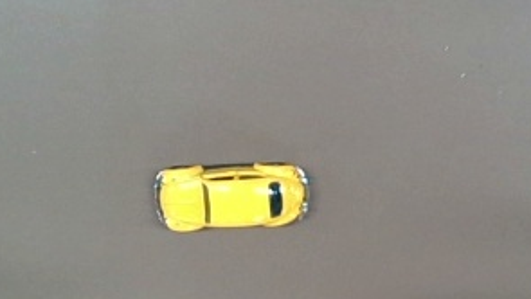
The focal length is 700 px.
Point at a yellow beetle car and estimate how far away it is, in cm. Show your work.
Position in the image: (234, 195)
Edges: (155, 200), (308, 193)
Size in the image = sqrt((308 - 155)^2 + (200 - 193)^2) = 153 px
Real size: about 11.2 cm
Distance = focal length * real size / size in the image = 700 * 11.2 / 153 = 51.2 cm
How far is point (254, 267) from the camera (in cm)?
54.3
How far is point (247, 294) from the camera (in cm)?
54.7
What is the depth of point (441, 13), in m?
0.506
